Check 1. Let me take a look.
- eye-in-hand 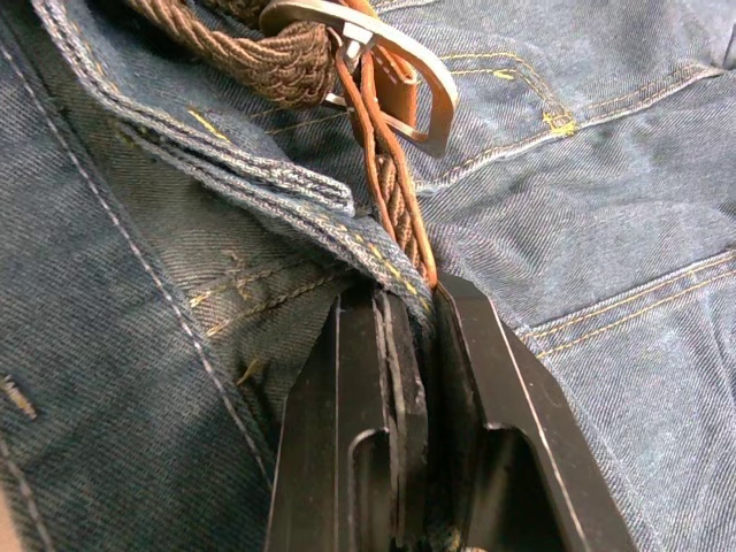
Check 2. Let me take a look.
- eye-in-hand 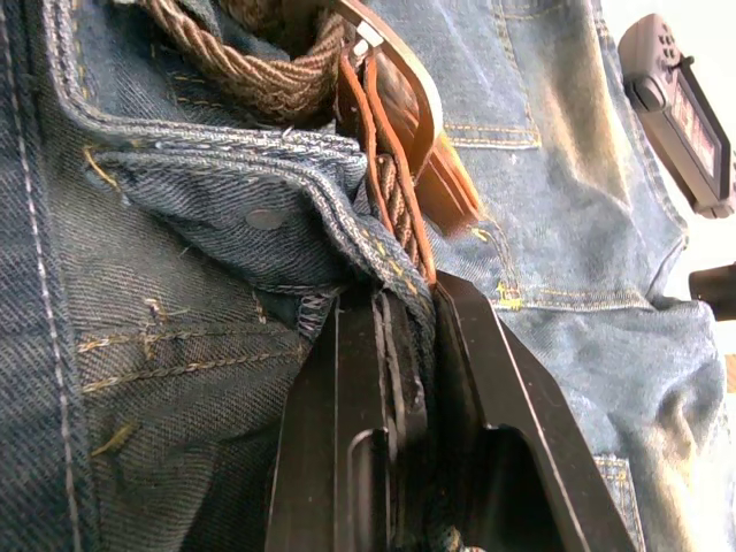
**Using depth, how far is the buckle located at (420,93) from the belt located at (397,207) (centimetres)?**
about 2.7 cm

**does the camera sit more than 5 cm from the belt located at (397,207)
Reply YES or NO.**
YES

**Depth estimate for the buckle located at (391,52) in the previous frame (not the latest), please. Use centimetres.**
about 9.6 cm

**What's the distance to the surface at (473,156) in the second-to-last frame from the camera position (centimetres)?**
about 13.8 cm

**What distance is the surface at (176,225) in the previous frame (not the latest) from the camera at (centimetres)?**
about 9.9 cm

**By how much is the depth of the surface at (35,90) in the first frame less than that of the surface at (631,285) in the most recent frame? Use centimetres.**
16.3 cm

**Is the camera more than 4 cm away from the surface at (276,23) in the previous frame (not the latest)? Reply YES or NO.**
YES

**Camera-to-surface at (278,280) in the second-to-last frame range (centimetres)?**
about 10.2 cm

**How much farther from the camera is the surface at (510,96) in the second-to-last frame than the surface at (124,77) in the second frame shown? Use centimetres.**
7.7 cm

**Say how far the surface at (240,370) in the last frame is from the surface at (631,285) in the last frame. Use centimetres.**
about 24.5 cm

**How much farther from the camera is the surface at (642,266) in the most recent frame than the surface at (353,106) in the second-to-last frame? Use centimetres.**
17.8 cm

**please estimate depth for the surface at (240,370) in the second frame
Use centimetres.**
about 9.7 cm

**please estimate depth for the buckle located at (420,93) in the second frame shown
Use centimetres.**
about 9.6 cm

